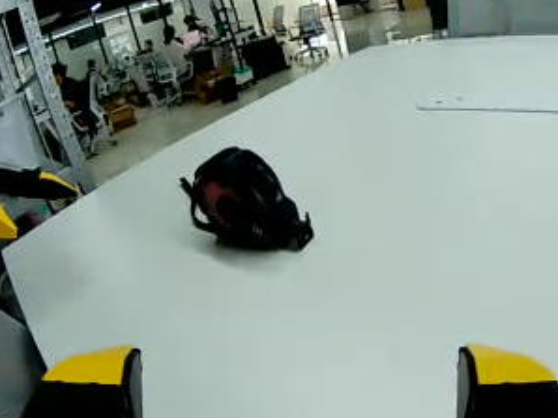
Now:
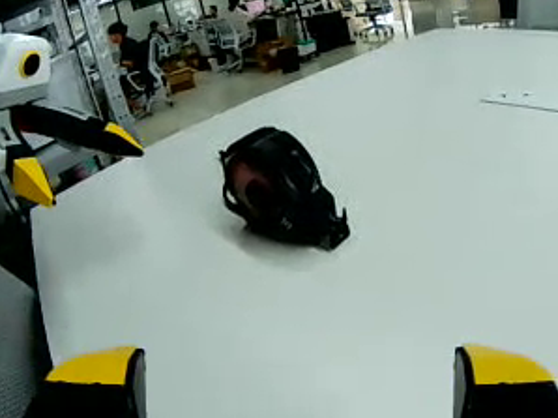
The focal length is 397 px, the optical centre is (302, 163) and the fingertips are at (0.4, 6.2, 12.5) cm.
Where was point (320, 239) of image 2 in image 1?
[288, 242]
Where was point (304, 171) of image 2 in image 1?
[269, 183]
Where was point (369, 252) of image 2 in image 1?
[337, 254]
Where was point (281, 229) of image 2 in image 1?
[253, 237]
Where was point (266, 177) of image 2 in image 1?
[235, 191]
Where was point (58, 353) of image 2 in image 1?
[53, 356]
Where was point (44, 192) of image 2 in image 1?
[10, 228]
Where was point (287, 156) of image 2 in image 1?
[253, 170]
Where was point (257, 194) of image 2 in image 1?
[227, 208]
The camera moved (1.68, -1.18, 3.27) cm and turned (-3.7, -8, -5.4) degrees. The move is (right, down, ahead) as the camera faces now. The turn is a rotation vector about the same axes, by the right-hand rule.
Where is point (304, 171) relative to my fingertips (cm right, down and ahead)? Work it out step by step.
Same point in image 1: (269, 183)
Lens distortion: small
Without the rotation = (269, 183) rotated by (3.7, 8, 5.4) degrees = (324, 157)
Shift in x = 324 - 304 = 20 px
Pixels from centre = 324 - 302 = 22 px
Depth = (focal length * move right - pixels from centre * move ahead) / shift = (397 * 1.68 - 22 * 3.27) / 20 = (666.96 - 71.94) / 20 = 595.02 / 20 = 29.8 cm
Right of the camera = (x - centre x) * depth / focal length = (304 - 302) * 29.8 / 397 = 0.2 cm
Down from the camera = (y - centre y) * depth / focal length = (171 - 163) * 29.8 / 397 = 0.6 cm
From the fingertips = (right, down, depth) - fingertips = (0.2, 0.6, 29.8) - (0.4, 6.2, 12.5) = (-0.2, -5.6, 17.3) cm
Is that point where the fingertips would close? no
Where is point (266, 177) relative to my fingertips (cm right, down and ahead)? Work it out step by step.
Same point in image 1: (235, 191)
Lens distortion: small
Without the rotation = (235, 191) rotated by (3.7, 8, 5.4) degrees = (290, 161)
Shift in x = 290 - 266 = 24 px
Pixels from centre = 290 - 302 = -12 px
Depth = (focal length * move right - pixels from centre * move ahead) / shift = (397 * 1.68 - (-12) * 3.27) / 24 = (666.96 - (-39.24)) / 24 = 706.2 / 24 = 29.4 cm
Right of the camera = (x - centre x) * depth / focal length = (266 - 302) * 29.4 / 397 = -2.7 cm
Down from the camera = (y - centre y) * depth / focal length = (177 - 163) * 29.4 / 397 = 1.0 cm
From the fingertips = (right, down, depth) - fingertips = (-2.7, 1.0, 29.4) - (0.4, 6.2, 12.5) = (-3.1, -5.2, 16.9) cm
Is that point where the fingertips would close? no
